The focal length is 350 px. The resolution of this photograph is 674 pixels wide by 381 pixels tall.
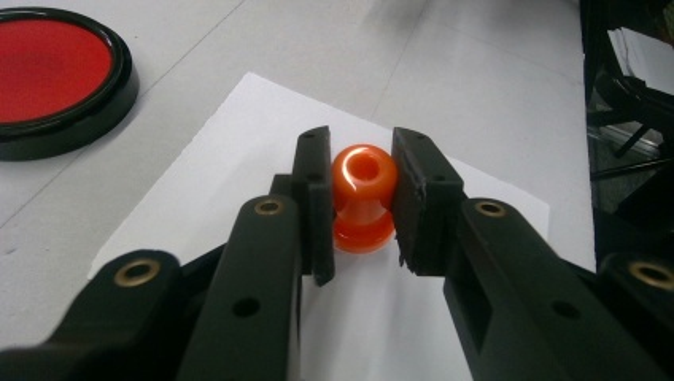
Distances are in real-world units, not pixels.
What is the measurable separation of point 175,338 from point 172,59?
141 mm

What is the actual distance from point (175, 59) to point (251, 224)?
0.410 ft

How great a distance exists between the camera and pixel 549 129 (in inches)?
7.07

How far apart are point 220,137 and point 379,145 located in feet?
0.220

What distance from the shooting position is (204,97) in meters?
0.149

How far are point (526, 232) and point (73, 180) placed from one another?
14.0 cm

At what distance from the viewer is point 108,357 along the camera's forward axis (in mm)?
40

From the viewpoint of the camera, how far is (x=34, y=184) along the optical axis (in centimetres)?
11.6

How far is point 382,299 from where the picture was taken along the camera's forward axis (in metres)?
0.118

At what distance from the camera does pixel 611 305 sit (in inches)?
2.32

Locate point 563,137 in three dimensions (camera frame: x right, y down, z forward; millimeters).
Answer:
(118, -28, 178)

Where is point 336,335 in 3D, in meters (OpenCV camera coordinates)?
(0.000, 0.046, 0.109)

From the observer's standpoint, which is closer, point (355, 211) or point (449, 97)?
point (355, 211)

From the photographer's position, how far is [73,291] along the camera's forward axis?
4.01 inches

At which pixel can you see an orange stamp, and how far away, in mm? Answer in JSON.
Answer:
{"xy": [363, 199], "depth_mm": 97}

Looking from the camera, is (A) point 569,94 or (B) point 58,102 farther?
(A) point 569,94

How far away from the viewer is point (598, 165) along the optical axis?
118.5 cm

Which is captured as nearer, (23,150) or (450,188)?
(450,188)
